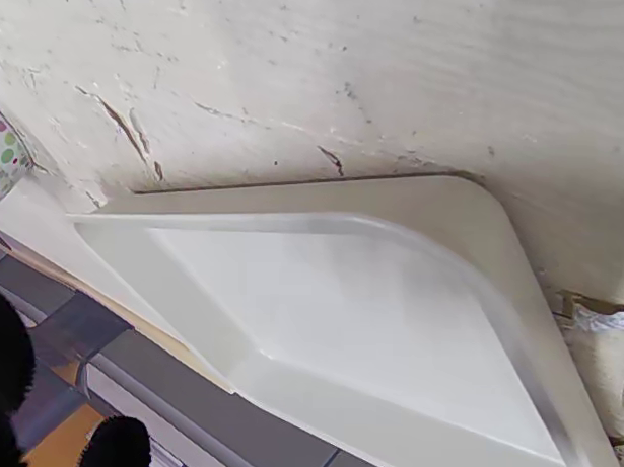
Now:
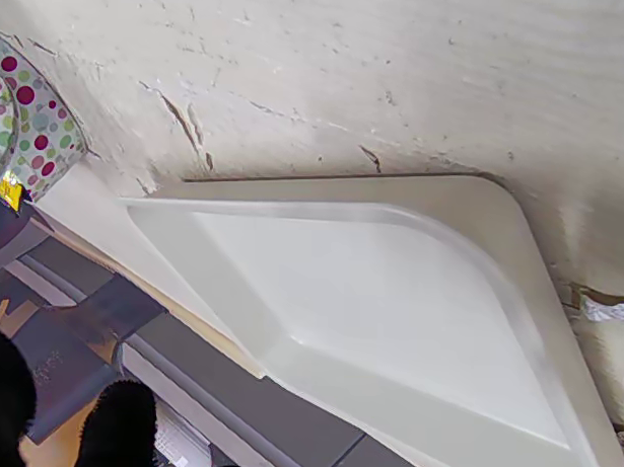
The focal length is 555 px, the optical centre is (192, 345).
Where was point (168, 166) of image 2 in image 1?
[117, 178]
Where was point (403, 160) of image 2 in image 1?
[367, 161]
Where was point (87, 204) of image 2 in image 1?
[38, 220]
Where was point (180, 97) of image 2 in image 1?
[120, 102]
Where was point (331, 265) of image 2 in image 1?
[296, 278]
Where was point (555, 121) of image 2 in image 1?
[542, 107]
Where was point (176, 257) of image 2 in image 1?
[131, 275]
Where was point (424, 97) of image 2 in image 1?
[388, 88]
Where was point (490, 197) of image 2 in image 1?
[470, 198]
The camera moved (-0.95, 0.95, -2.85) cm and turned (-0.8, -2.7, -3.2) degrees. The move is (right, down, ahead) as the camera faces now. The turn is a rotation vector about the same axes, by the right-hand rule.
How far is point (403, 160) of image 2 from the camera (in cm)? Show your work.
In image 1: (367, 161)
Lens distortion: small
Corrected for the turn = (367, 161) rotated by (0.8, 2.7, 3.2) degrees = (408, 160)
Disparity in x = 408 - 403 = 5 px, too small to triangulate
Depth by eye ≈ 21.7 cm
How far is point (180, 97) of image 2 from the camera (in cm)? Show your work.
In image 1: (120, 102)
Lens distortion: small
Corrected for the turn = (120, 102) rotated by (0.8, 2.7, 3.2) degrees = (160, 91)
Disparity in x = 160 - 180 = -20 px
Pixels from centre = 160 - 192 = -32 px
Depth = (focal length × move right - pixels from centre × move ahead) / disparity = (555 × (-0.95) - (-32) × (-2.85)) / (-20) = (-527.25 - 91.2) / (-20) = -618.45 / (-20) = 30.9 cm
